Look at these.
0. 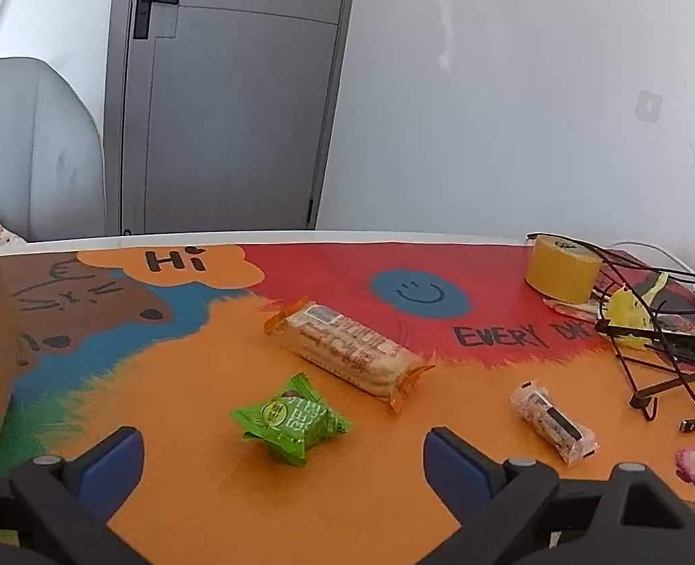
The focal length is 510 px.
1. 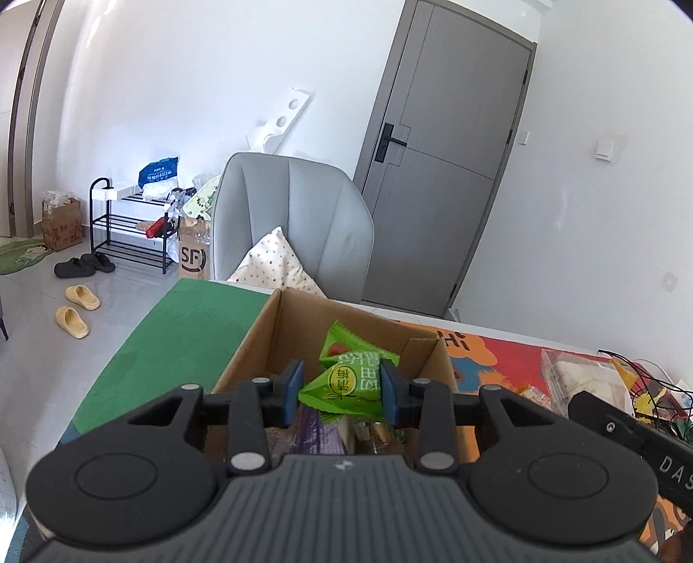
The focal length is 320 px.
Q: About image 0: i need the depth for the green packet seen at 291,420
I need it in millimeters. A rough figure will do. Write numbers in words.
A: Two hundred thirty-eight millimetres.
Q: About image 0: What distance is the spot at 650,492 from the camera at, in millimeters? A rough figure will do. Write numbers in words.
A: Eighty-three millimetres.
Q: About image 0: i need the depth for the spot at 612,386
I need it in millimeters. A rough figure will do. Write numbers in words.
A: Three hundred seventy-six millimetres.
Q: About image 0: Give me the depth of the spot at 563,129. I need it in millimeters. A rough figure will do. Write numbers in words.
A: Nine hundred forty-eight millimetres.
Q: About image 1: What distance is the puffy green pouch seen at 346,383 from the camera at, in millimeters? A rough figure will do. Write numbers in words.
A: One hundred thirty-one millimetres.
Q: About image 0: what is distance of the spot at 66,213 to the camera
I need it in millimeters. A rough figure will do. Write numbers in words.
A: Seven hundred sixty-one millimetres.
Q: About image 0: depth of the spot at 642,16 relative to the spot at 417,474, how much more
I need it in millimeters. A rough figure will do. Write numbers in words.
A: Four hundred sixty-six millimetres.
